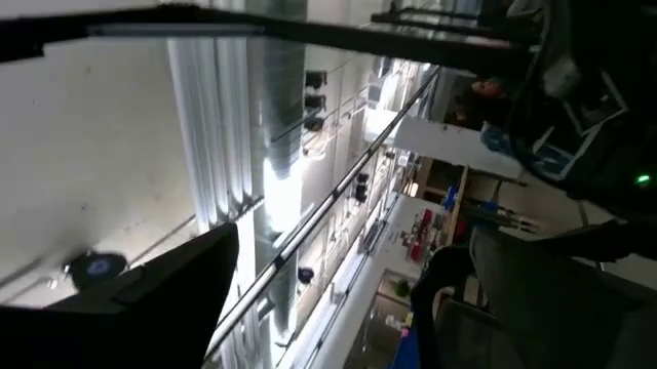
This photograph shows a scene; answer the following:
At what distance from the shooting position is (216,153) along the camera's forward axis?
2.199 m

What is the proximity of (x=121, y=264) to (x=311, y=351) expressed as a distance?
3.638m

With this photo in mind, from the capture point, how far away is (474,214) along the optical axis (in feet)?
15.180

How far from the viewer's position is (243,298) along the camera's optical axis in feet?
7.915

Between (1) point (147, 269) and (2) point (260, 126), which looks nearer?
(1) point (147, 269)

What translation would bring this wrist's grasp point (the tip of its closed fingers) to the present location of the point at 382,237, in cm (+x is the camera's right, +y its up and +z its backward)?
(87.0, -84.3, -521.2)

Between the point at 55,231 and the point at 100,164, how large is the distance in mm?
347

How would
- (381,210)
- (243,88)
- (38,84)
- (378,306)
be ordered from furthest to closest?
(381,210) > (378,306) > (243,88) > (38,84)

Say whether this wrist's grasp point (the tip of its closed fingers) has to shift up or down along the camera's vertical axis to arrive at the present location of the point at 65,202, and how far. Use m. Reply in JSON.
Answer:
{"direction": "down", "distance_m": 0.068}

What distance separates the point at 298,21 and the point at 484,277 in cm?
62.8

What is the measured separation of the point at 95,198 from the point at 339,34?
5.157 ft

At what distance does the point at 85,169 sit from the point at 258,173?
1238mm

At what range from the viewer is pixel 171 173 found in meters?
2.013

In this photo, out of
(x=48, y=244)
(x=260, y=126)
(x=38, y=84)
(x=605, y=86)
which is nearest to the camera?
(x=605, y=86)

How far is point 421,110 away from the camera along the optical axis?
219.41 inches

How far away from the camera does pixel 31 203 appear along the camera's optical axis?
4.474ft

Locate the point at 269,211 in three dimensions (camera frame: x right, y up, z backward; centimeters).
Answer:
(-49.4, -24.4, -286.9)

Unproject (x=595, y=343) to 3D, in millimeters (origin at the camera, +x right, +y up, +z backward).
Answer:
(52, -31, -64)

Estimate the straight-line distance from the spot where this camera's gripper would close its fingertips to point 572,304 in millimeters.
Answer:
58

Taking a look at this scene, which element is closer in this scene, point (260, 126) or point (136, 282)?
point (136, 282)

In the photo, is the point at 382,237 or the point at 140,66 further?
the point at 382,237

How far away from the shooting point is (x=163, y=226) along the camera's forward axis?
6.799ft

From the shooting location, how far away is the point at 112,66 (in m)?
1.508

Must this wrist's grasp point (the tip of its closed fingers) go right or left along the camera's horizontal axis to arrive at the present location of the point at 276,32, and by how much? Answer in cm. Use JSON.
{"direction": "left", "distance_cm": 10.8}

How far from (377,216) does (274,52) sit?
373.1 centimetres

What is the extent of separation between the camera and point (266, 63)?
88.52 inches

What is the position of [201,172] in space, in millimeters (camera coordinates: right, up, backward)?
(-811, 68, -2157)
